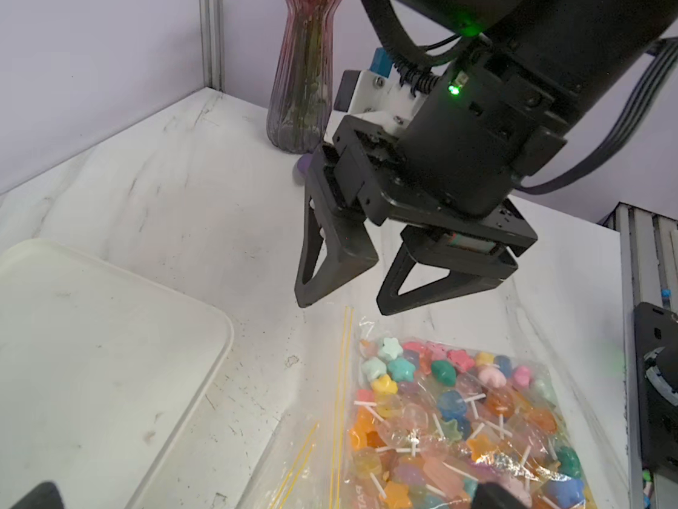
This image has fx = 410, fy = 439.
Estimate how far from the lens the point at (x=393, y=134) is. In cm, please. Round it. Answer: The depth is 23cm.
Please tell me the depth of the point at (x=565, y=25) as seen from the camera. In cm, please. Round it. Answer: Around 17cm.
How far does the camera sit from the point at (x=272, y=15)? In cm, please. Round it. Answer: It's 71cm away.
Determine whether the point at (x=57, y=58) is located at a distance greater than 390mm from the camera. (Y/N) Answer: Y
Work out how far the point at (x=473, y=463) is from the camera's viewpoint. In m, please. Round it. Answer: Its depth is about 0.34m.
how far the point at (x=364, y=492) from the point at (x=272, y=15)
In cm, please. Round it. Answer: approx 69cm
